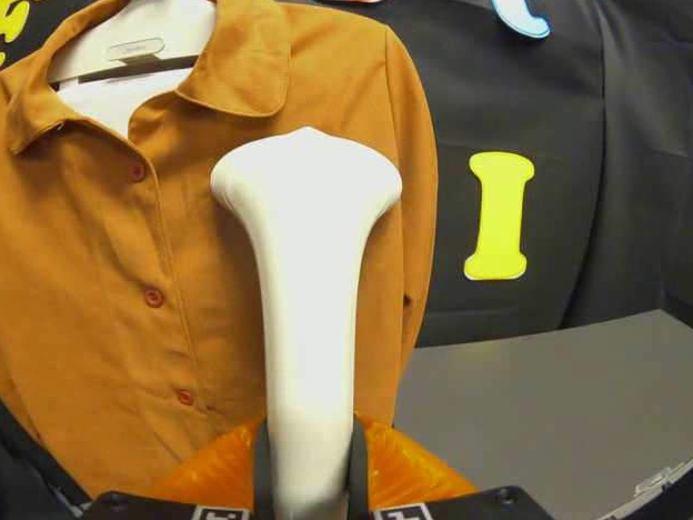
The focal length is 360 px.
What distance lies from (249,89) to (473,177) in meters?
0.624

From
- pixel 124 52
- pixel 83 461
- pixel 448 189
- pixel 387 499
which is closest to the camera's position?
pixel 387 499

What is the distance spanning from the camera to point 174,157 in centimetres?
21.1

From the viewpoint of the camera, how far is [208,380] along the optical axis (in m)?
0.253

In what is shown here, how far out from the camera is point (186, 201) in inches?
8.80

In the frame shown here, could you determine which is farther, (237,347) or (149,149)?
(237,347)

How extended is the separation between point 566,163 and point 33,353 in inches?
41.24

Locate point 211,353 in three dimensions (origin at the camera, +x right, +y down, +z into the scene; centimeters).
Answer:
(-9.9, 8.0, 24.8)

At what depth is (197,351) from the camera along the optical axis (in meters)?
0.246

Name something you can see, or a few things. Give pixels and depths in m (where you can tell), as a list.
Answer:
- black cloth wall [661, 157]
- orange-brown buttoned shirt [94, 246]: 0.218 m
- white hanger [146, 30]
- white garment steamer [305, 290]

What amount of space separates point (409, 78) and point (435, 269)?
585 millimetres

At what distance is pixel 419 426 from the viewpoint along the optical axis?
0.967ft

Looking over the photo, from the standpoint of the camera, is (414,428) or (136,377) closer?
(136,377)

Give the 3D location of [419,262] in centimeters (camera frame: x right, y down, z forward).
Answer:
(5.3, 0.2, 26.3)

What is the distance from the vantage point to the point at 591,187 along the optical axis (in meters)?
0.793

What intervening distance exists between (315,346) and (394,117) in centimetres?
19.8

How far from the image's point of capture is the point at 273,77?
205mm

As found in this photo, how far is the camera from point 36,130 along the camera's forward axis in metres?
0.163
